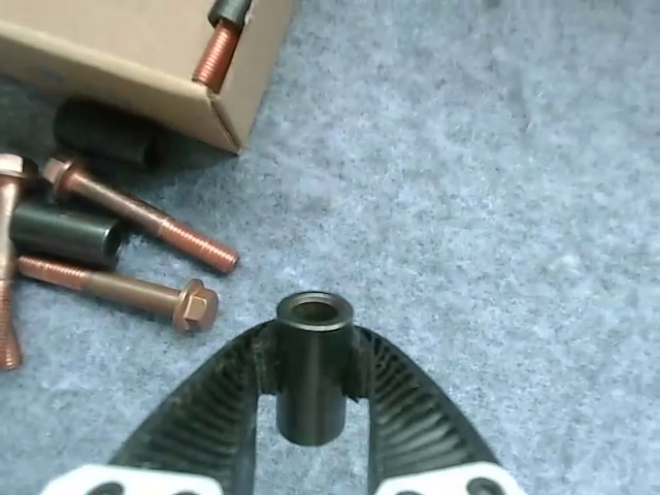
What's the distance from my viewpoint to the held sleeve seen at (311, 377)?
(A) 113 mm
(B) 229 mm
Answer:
A
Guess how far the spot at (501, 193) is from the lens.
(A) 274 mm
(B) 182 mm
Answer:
B
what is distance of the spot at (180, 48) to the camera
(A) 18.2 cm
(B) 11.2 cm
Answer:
A
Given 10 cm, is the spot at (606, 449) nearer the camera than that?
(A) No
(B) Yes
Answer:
A
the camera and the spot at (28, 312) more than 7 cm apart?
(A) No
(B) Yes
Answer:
B
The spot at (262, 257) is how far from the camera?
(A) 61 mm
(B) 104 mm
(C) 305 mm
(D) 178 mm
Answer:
D
